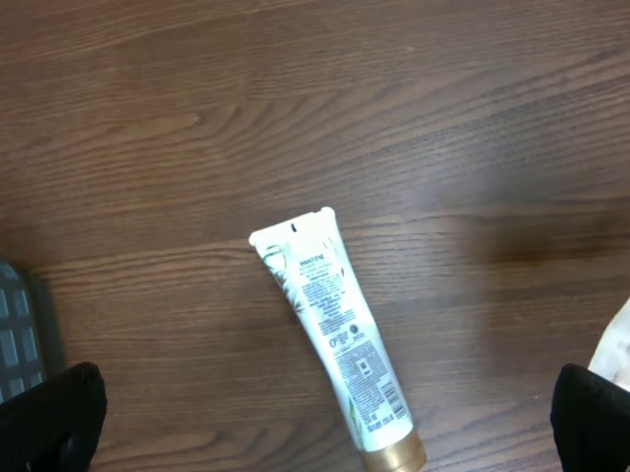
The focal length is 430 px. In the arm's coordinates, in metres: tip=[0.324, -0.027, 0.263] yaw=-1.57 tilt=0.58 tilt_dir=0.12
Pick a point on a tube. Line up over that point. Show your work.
Tube: at (301, 249)
Spot straight below the gripper: (345, 317)
Offset right in the picture: about -0.037 m
Offset up in the picture: about 0.053 m
Picture right, in the arm's axes = (cos(yaw), sin(yaw)) = (cos(-1.57), sin(-1.57)) = (0.001, -1.000)
Picture up, in the arm's axes = (-sin(yaw), cos(yaw)) = (1.000, 0.001)
Move = offset right * picture right + offset up * picture up = -0.037 * (0.001, -1.000) + 0.053 * (1.000, 0.001) = (0.053, 0.037) m
Target = tip + move = (0.324, -0.027) + (0.053, 0.037) = (0.377, 0.010) m
Length of the move = sqrt(0.053^2 + 0.037^2) = 0.065 m
Already lined up (within 0.02 m)? 0.065 >= 0.02, so no
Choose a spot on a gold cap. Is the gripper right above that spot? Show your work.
Gold cap: at (397, 451)
Spot straight below the gripper: (345, 317)
Offset right in the picture: about 0.038 m
Offset up in the picture: about -0.096 m
Picture right, in the arm's axes = (cos(yaw), sin(yaw)) = (cos(-1.57), sin(-1.57)) = (0.001, -1.000)
Picture up, in the arm's axes = (-sin(yaw), cos(yaw)) = (1.000, 0.001)
Move = offset right * picture right + offset up * picture up = 0.038 * (0.001, -1.000) + (-0.096) * (1.000, 0.001) = (-0.096, -0.038) m
Target = tip + move = (0.324, -0.027) + (-0.096, -0.038) = (0.228, -0.065) m
Length of the move = sqrt((-0.096)^2 + (-0.038)^2) = 0.103 m
Lined up (within 0.02 m)? 0.103 >= 0.02, so no
